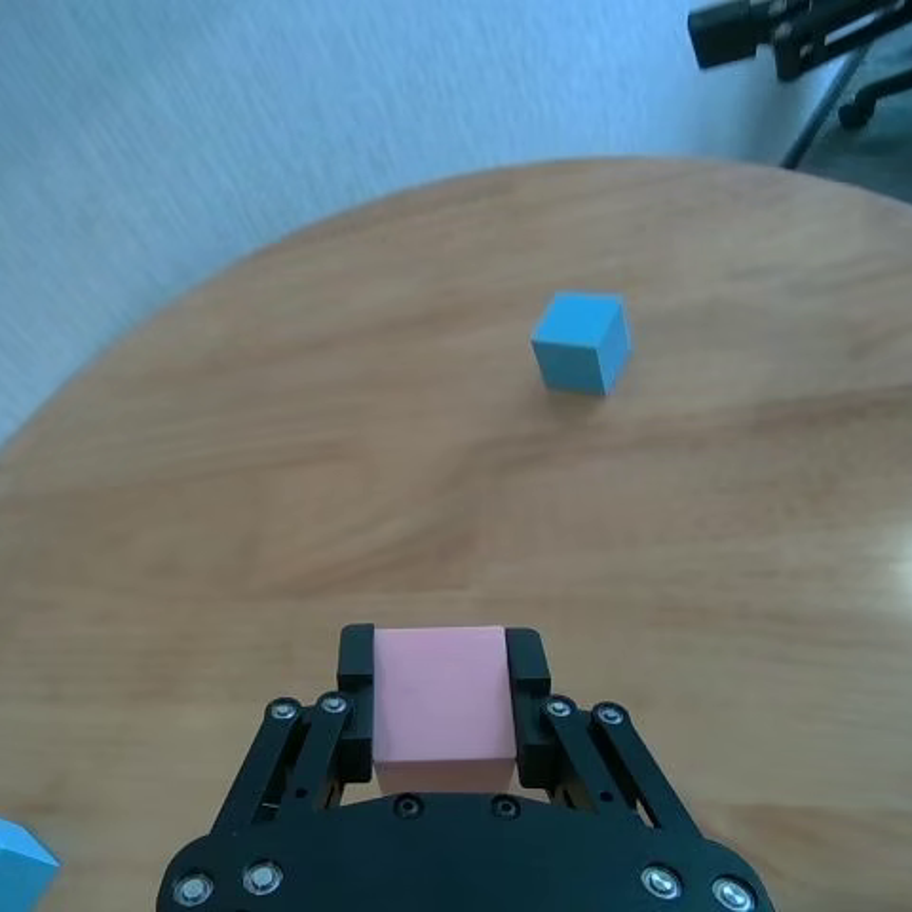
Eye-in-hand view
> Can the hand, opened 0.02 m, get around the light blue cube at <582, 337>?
nope
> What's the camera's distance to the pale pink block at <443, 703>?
roughly 0.155 m
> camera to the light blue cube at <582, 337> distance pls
roughly 0.308 m
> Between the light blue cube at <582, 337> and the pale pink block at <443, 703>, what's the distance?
roughly 0.197 m
